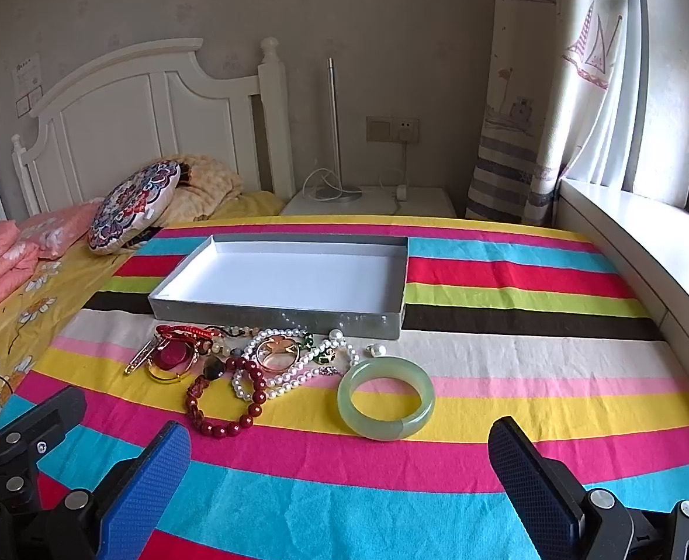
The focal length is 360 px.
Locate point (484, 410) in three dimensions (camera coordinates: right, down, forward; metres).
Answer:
(0.116, 0.104, 0.266)

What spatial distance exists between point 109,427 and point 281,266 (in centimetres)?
29.3

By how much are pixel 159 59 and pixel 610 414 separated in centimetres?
151.4

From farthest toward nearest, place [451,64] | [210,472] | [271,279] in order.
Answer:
[451,64] → [271,279] → [210,472]

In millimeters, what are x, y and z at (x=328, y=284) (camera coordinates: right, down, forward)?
(-19, 6, 430)

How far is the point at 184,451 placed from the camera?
0.322ft

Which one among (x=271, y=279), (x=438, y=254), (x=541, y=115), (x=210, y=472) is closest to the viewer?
(x=210, y=472)

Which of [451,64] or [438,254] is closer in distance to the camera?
[438,254]

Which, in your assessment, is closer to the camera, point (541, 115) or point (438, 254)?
point (438, 254)

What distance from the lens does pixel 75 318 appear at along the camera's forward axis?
0.415 m

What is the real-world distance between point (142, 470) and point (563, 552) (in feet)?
0.347

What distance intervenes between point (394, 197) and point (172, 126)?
855 millimetres

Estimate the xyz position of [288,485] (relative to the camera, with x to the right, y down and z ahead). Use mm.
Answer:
(-39, 143, 221)

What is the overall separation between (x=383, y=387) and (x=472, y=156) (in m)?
1.062

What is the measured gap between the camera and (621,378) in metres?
0.274

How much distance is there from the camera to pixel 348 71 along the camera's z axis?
1.040 m

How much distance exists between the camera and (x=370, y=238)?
477 millimetres

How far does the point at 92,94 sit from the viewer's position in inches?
42.58

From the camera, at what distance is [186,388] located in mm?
302

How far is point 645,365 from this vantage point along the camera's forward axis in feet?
0.930

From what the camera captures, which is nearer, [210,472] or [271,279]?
[210,472]

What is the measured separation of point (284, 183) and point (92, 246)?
68.4 cm

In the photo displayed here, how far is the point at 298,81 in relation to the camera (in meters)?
1.077
